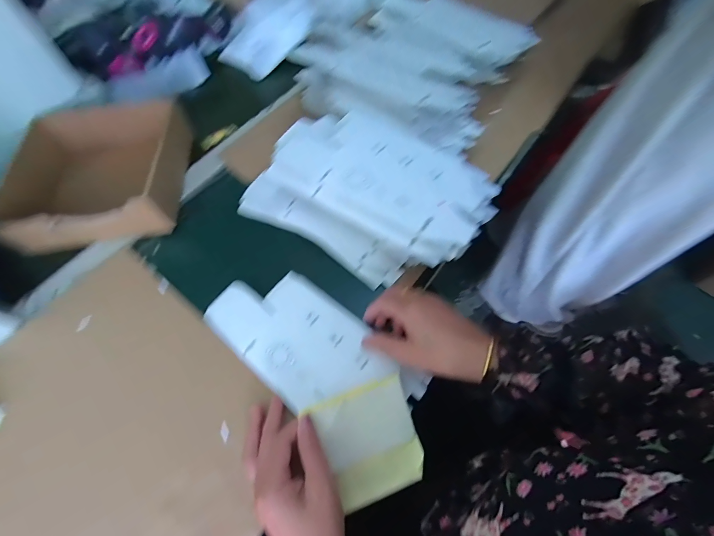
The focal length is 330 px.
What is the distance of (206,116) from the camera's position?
71.1cm

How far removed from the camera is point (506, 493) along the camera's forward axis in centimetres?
25.7

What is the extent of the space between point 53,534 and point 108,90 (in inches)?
27.46

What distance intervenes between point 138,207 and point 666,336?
1.437m

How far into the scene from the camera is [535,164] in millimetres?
1219

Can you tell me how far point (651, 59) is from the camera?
44.7 centimetres

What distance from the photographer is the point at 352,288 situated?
1.901 feet

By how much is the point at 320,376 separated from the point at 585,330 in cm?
113.1

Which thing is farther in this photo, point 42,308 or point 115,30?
point 115,30

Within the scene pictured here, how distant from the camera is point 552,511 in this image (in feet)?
0.744

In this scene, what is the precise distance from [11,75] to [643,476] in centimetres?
87.6

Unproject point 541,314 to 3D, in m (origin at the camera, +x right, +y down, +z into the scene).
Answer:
(0.540, 0.136, 0.967)

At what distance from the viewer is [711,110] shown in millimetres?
423

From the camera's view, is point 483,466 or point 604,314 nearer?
point 483,466

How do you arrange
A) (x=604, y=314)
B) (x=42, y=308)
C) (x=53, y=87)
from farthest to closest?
(x=604, y=314) > (x=53, y=87) > (x=42, y=308)

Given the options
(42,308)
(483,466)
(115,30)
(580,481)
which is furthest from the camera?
(115,30)

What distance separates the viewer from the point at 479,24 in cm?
59.7

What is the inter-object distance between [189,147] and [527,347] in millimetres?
596

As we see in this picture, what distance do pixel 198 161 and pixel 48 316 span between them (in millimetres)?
329

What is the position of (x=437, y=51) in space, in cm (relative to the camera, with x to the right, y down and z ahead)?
(13.4, -36.4, 55.2)

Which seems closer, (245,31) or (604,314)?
(245,31)

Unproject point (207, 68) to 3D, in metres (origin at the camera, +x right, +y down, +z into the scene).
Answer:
(-0.310, -0.410, 0.670)

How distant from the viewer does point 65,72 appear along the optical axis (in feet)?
1.772
